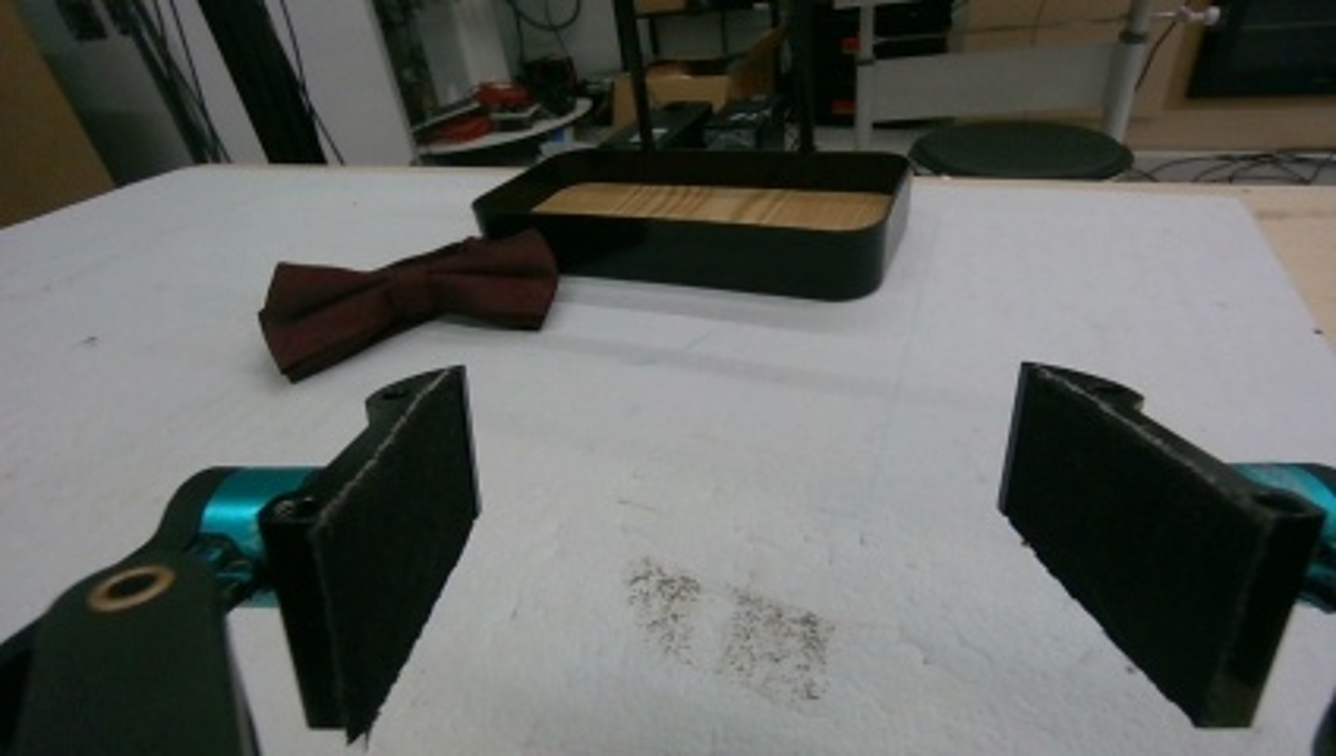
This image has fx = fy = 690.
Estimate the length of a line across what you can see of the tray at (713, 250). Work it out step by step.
Real span ≈ 18.9 cm
Edges: (476, 217), (895, 229)
Span in the image = √((895 − 476)² + (229 − 217)²) = 419 px
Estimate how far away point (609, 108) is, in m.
3.108
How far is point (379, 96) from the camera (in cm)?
237.5
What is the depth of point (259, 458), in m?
0.232
